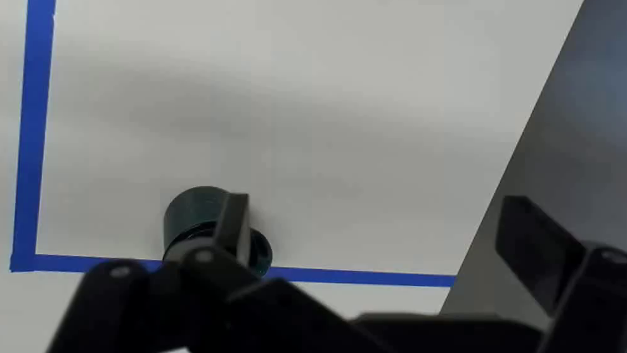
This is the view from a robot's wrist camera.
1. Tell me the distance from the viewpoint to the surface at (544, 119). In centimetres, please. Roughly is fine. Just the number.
106
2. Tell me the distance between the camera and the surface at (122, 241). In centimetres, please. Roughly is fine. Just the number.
56
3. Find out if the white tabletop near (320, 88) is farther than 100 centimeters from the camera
no
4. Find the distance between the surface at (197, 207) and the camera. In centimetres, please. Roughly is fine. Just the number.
51
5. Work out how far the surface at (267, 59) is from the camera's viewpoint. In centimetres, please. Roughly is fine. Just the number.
51
